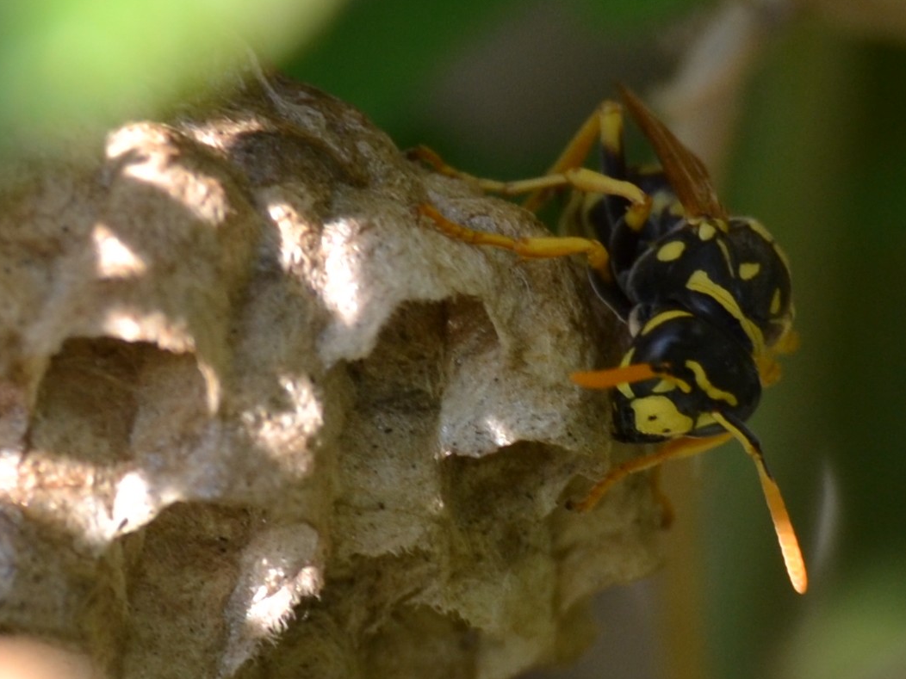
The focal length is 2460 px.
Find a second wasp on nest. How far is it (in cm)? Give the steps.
Position in the image: (664, 295)
Edge pixels: (580, 128), (807, 579)
Apparent size = √((807 - 580)² + (579 - 128)²) = 505 px
Actual size ≈ 1.3 cm
Distance from the camera = focal length × actual size / apparent size = 2460 × 1.3 / 505 = 6.3 cm
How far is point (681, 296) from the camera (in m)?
0.063
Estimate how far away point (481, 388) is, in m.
0.058
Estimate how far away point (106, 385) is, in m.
0.056
